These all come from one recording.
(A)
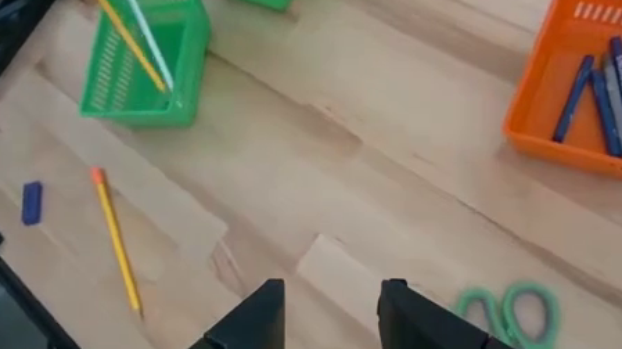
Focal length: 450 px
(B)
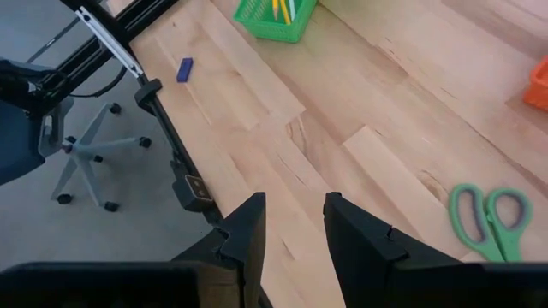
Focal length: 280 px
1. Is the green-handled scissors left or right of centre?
right
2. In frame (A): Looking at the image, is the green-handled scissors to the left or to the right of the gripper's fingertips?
right
